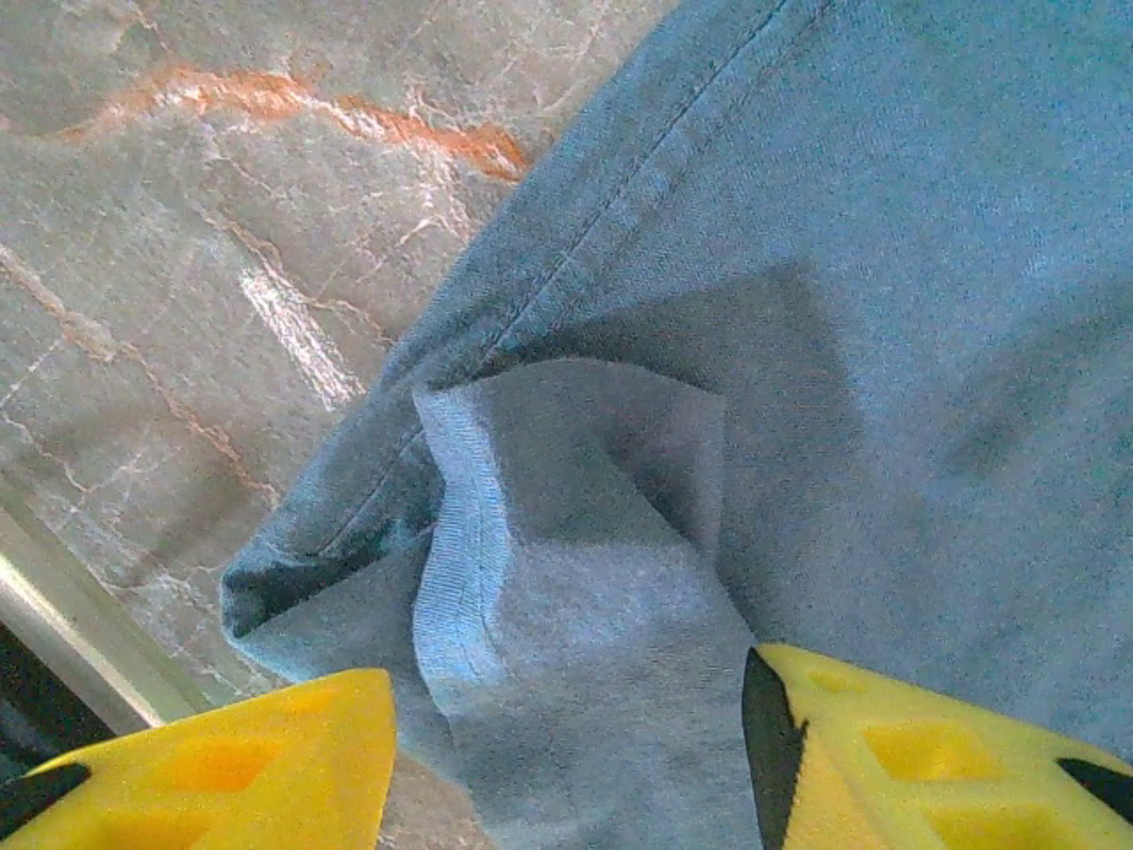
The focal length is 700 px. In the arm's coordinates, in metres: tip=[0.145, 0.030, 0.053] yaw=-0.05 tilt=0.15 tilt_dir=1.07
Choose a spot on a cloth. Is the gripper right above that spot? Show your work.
Cloth: at (772, 370)
Going straight down, the gripper lands at: (558, 597)
Error right in the picture: about 0.042 m
Error up in the picture: about 0.031 m
Picture right, in the arm's axes = (cos(yaw), sin(yaw)) = (cos(-0.05), sin(-0.05)) = (0.999, -0.050)
Picture up, in the arm's axes = (-sin(yaw), cos(yaw)) = (0.050, 0.999)
Move = error right * picture right + error up * picture up = 0.042 * (0.999, -0.050) + 0.031 * (0.050, 0.999) = (0.044, 0.029) m
New position = tip + move = (0.145, 0.030) + (0.044, 0.029) = (0.189, 0.059) m
Length of the move = sqrt(0.044^2 + 0.029^2) = 0.053 m
Lined up (within 0.02 m)? 0.053 >= 0.02, so no
